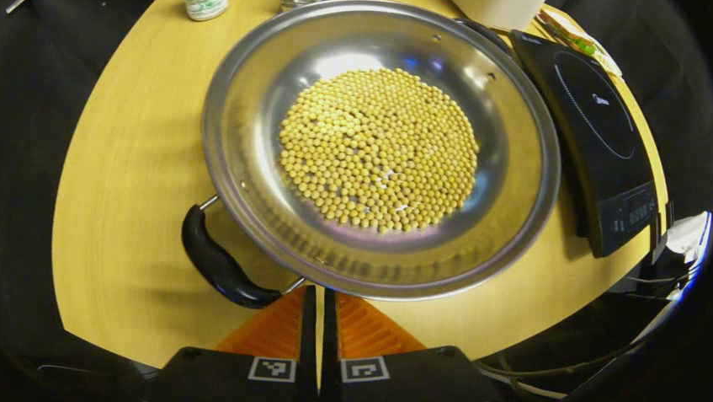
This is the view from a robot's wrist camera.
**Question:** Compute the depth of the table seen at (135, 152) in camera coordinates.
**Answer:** approx. 20.5 cm

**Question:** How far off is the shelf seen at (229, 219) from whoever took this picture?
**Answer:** can't see any shelf

